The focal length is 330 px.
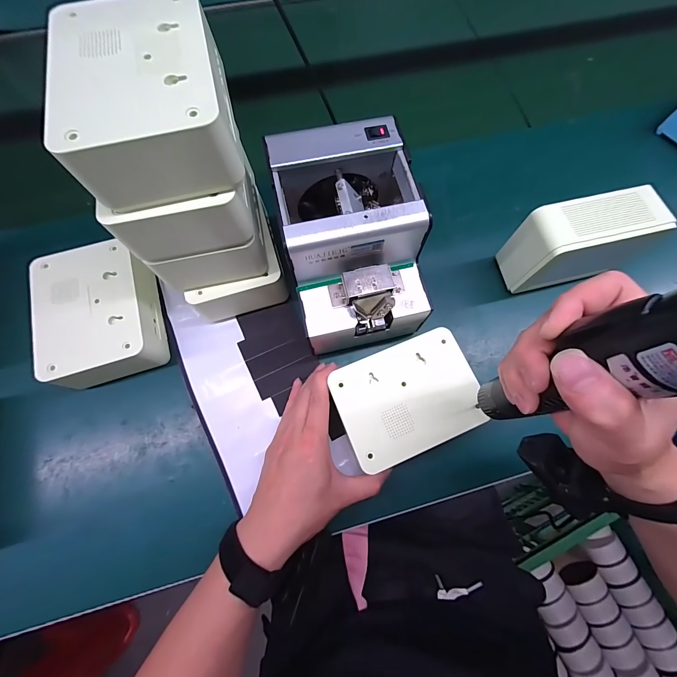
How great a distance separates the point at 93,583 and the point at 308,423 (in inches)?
9.90

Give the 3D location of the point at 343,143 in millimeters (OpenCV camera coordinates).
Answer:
(5, -179, 291)

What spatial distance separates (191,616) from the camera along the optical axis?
0.884 ft

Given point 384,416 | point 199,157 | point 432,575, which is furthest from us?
point 432,575

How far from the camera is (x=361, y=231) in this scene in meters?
0.265

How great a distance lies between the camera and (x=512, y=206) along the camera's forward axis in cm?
44.3

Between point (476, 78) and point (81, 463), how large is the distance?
0.770 meters

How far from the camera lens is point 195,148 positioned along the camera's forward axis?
0.208 m

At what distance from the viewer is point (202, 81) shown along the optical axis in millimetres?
201

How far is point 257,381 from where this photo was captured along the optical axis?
1.226ft

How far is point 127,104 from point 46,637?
3.510 feet

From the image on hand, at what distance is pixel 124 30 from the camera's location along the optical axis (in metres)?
0.217

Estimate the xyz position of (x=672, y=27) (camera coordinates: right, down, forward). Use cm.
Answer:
(63.3, -59.0, 56.7)

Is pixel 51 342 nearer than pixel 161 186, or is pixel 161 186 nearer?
pixel 161 186

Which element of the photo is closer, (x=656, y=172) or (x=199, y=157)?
(x=199, y=157)

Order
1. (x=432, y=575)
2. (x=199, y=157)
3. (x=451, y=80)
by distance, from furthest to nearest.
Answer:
(x=451, y=80), (x=432, y=575), (x=199, y=157)

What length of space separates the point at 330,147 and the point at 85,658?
3.939 feet

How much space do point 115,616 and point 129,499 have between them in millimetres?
820

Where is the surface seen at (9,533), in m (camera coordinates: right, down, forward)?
(-0.324, 0.191, 0.345)

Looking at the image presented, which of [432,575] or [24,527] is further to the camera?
[432,575]

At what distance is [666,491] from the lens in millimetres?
189

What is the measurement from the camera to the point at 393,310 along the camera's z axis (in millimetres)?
316

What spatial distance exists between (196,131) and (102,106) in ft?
0.198
